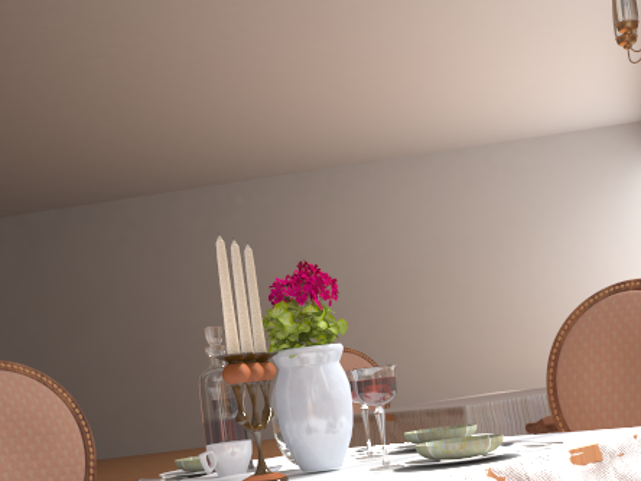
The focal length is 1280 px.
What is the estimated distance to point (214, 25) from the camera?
11501mm

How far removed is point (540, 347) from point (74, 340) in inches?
289

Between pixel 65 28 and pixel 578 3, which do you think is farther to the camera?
pixel 578 3

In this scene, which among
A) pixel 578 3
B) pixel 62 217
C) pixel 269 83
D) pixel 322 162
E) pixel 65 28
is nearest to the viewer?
pixel 65 28

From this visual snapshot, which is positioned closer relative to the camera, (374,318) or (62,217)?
(374,318)

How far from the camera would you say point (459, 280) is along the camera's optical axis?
19173 millimetres

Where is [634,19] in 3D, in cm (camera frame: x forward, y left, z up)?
(484, -118, 83)

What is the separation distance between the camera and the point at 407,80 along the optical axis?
47.4ft

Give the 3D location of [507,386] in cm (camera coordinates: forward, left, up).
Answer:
(1888, -279, -217)

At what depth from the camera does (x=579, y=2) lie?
1202cm

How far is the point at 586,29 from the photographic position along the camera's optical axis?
13068mm

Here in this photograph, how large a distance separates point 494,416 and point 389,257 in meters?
15.6

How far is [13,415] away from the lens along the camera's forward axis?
8.27 ft

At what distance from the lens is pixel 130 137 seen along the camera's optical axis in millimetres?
15868

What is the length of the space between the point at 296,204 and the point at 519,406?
1602 centimetres

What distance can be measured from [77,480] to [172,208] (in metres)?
17.8

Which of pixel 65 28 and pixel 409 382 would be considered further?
pixel 409 382

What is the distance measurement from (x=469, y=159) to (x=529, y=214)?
48.1 inches

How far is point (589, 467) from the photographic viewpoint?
1700mm

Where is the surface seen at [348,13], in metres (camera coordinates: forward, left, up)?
(11.58, -0.26, 2.00)

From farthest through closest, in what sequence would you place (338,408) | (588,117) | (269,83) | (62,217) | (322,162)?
(62,217), (322,162), (588,117), (269,83), (338,408)

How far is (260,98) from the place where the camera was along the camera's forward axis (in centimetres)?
1456

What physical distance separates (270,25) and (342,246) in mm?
8209
